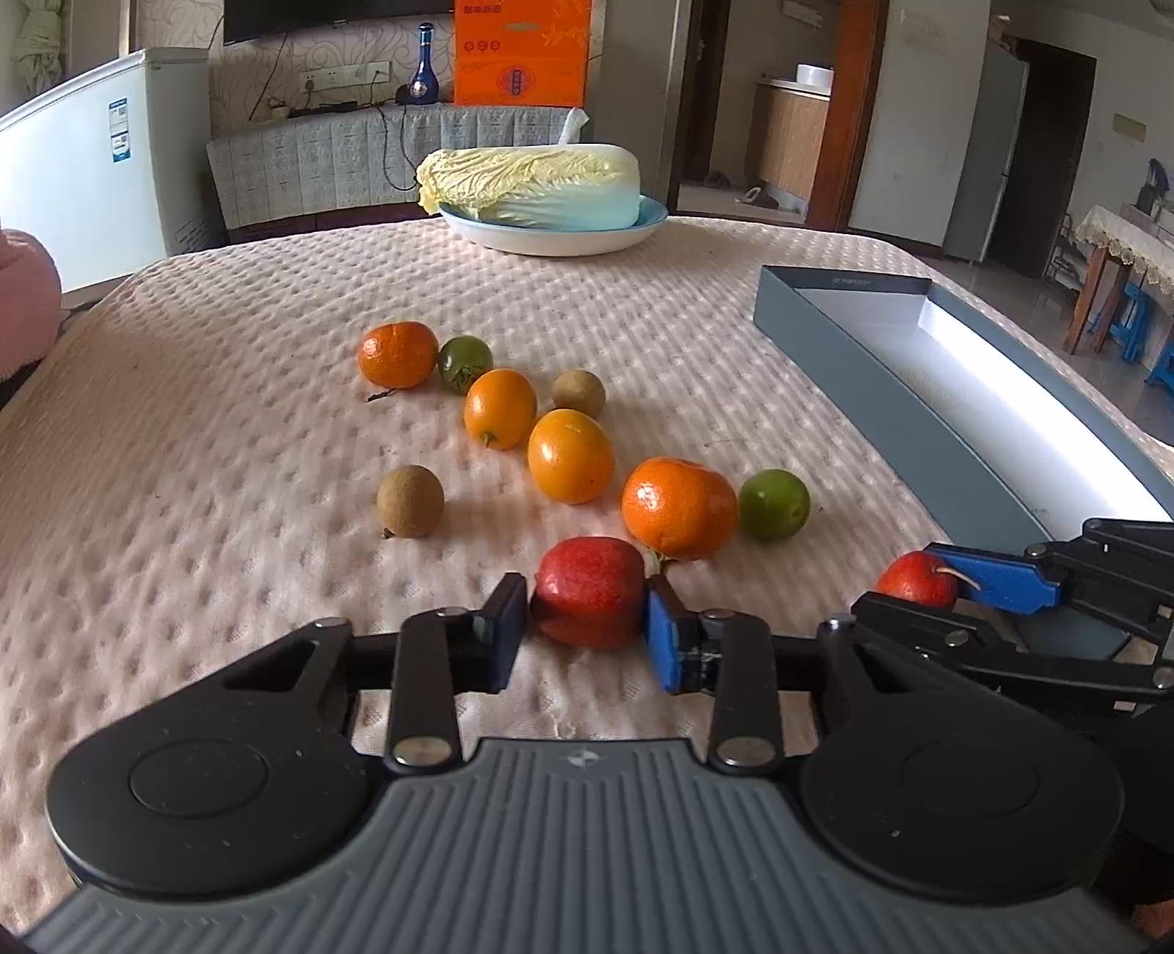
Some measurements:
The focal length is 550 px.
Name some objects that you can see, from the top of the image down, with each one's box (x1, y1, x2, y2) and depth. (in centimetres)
orange box: [454, 0, 591, 106], 129.1 cm
blue vase: [406, 22, 440, 105], 149.2 cm
blue white plate: [440, 196, 668, 257], 45.3 cm
green lime: [437, 335, 494, 396], 24.8 cm
orange tangerine: [621, 457, 738, 561], 17.0 cm
green lime: [739, 469, 811, 541], 18.9 cm

